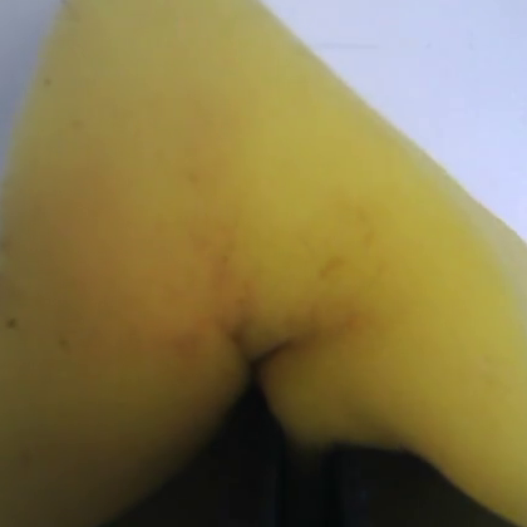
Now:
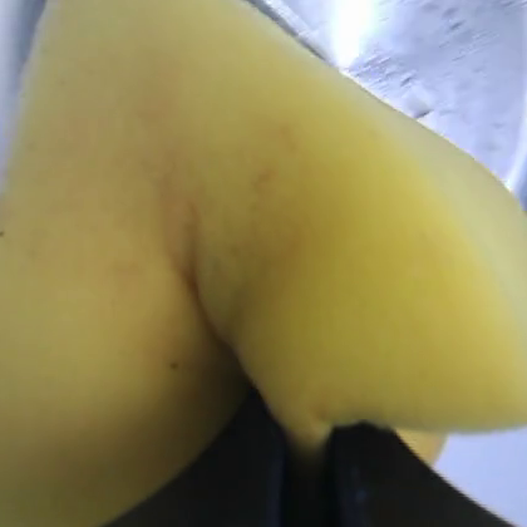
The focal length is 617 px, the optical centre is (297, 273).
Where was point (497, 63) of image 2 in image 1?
out of view
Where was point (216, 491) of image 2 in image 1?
on the gripper
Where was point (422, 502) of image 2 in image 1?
on the gripper
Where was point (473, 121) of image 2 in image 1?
out of view
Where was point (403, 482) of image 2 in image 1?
on the gripper
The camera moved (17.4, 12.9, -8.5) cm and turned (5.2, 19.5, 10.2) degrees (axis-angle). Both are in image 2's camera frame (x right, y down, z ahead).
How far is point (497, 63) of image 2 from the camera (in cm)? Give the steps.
In image 1: out of view, so can't triangulate
Estimated depth ≈ 31.3 cm
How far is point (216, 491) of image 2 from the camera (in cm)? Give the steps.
In image 1: it moves with the camera, so can't triangulate
Estimated depth ≈ 7.6 cm
